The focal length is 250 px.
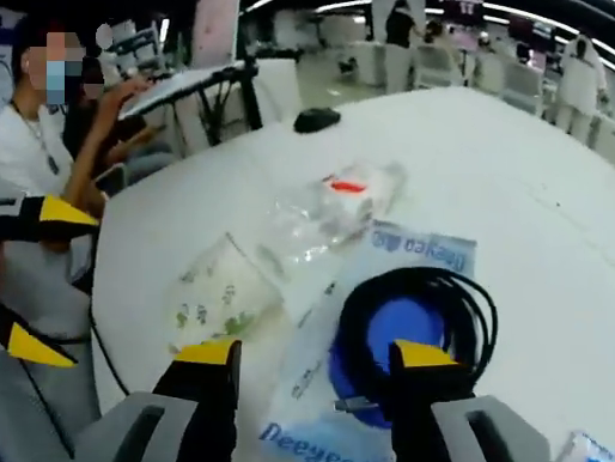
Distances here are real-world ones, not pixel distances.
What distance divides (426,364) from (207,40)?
0.687m

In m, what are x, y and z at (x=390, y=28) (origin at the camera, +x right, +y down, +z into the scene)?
(0.994, -2.422, 2.188)

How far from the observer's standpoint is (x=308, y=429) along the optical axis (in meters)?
0.122

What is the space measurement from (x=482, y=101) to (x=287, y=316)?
0.891m

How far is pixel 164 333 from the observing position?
0.617 feet

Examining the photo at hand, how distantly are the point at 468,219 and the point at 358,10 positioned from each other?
475.8cm

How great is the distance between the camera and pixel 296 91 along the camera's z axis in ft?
5.763

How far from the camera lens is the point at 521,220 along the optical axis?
0.233m

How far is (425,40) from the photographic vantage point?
1744mm

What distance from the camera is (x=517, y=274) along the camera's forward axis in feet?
0.605

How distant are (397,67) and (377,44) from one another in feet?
1.999

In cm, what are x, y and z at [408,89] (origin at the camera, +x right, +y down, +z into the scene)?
(129.7, -181.1, 269.3)

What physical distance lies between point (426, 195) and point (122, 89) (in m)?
0.614

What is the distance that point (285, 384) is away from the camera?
154 mm

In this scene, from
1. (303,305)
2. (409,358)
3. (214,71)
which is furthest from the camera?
(214,71)

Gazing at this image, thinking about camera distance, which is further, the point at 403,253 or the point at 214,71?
the point at 214,71

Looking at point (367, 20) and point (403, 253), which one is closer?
point (403, 253)

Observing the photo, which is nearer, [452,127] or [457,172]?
[457,172]

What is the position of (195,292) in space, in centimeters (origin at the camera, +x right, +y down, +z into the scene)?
(-7.0, 3.9, 14.6)

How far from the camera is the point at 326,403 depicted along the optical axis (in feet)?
0.456

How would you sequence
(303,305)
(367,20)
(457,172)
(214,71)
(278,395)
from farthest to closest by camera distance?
(367,20) > (214,71) > (457,172) > (303,305) > (278,395)

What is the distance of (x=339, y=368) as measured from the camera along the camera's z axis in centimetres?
15.0

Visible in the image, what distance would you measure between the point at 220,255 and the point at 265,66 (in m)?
1.860
